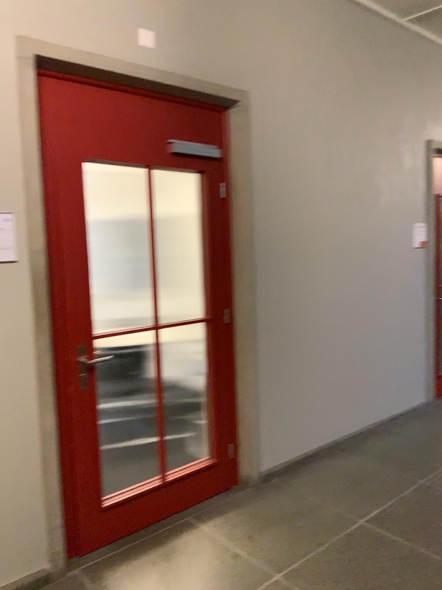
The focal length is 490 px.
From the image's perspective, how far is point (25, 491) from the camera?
2.21 meters

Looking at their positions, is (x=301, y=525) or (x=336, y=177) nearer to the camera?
(x=301, y=525)

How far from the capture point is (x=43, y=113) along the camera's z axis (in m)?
2.26

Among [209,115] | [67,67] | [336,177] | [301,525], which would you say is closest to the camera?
[67,67]

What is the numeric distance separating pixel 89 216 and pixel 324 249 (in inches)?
72.7

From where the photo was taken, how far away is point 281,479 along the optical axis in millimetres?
3213

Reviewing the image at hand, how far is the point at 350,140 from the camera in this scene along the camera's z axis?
3.75 metres

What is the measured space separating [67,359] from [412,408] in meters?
3.43

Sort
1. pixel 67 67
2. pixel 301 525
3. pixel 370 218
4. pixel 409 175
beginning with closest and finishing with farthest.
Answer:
pixel 67 67, pixel 301 525, pixel 370 218, pixel 409 175

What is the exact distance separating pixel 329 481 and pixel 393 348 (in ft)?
5.18

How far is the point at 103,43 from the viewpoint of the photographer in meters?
2.37

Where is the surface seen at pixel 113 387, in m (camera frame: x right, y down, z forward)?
(-0.87, 0.80, 3.95)

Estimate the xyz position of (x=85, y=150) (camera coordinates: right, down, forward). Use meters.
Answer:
(-0.66, -0.68, 2.40)

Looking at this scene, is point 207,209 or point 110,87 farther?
point 207,209

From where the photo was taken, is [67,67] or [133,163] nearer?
[67,67]

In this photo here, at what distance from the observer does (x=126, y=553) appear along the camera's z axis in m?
2.49

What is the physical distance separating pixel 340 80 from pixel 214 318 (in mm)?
2062

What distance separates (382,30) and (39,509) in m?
4.18

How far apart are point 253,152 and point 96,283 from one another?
1.33 meters

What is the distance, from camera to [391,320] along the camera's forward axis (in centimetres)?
427

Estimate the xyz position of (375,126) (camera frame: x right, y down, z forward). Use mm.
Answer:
(1262, -1314, 3977)

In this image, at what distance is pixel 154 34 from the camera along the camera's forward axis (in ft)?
8.43

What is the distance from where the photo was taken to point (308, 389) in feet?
11.6
